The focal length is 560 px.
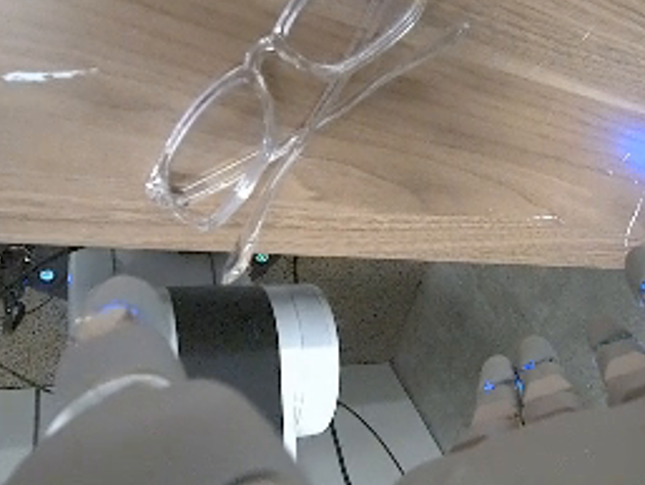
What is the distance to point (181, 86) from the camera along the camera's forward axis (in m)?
0.235

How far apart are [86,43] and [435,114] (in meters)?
0.150

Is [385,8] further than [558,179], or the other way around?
[558,179]

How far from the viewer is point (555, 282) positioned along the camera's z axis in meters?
1.132

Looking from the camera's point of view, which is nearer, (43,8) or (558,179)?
(43,8)

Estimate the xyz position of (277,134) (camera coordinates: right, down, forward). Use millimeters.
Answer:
(-17, -43, 256)

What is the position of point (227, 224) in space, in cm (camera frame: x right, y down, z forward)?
(-4.1, -0.7, 27.0)

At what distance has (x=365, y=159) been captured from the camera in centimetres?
27.7

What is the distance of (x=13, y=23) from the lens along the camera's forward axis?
0.692ft

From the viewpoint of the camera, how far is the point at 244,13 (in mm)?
229

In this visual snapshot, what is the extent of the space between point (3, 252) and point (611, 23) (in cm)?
96.7

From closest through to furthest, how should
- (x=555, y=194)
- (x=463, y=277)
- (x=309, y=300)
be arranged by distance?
1. (x=555, y=194)
2. (x=309, y=300)
3. (x=463, y=277)

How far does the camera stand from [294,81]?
24.8cm

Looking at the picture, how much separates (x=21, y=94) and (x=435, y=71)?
166 mm

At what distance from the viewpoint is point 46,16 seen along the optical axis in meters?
0.212

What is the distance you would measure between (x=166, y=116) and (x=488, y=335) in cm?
122.4

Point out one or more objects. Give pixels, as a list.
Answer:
- glasses [292,74]

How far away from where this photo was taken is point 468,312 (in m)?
1.411
